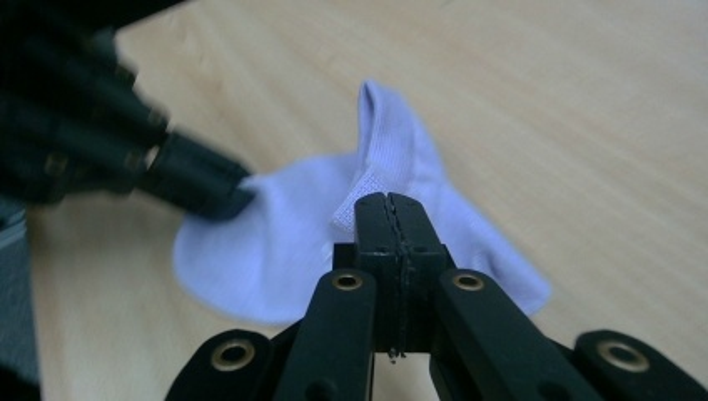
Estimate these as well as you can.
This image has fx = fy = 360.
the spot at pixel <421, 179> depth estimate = 161 millimeters.
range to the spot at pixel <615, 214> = 148 millimeters.
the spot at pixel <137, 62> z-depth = 266 millimeters.
